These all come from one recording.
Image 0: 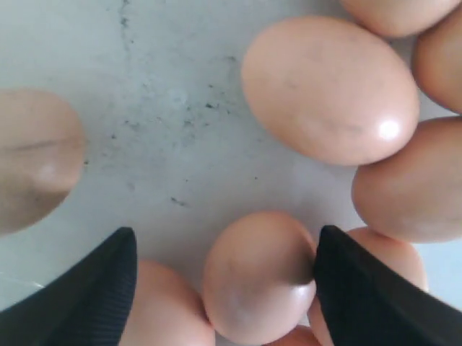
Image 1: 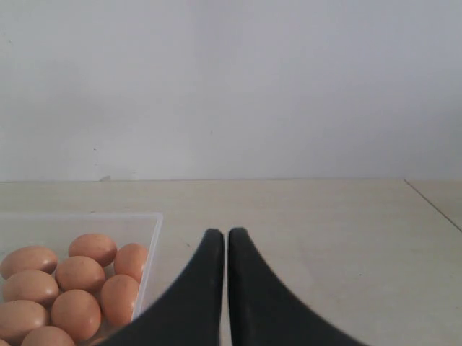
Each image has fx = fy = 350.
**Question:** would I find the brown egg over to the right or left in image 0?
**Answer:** right

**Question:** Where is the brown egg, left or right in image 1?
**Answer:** left

